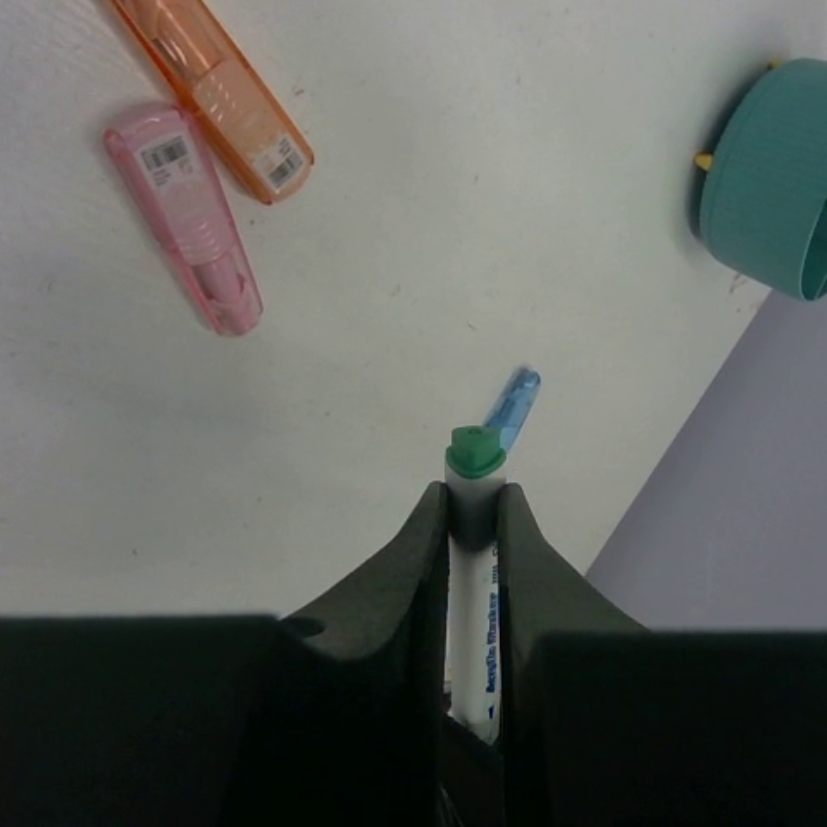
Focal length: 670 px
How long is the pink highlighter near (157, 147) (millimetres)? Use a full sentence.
At its longest, the pink highlighter near (157, 147) measures roughly 82 millimetres.
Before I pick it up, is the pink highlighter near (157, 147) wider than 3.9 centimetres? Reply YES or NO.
NO
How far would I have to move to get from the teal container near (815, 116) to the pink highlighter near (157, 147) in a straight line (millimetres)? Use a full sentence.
The distance from the teal container near (815, 116) to the pink highlighter near (157, 147) is 367 millimetres.
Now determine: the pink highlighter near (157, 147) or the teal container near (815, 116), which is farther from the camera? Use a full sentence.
Between the pink highlighter near (157, 147) and the teal container near (815, 116), the one lying at greater depth is the teal container.
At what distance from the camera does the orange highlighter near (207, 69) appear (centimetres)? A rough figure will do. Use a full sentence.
The orange highlighter near (207, 69) appears at a camera distance of 20 centimetres.
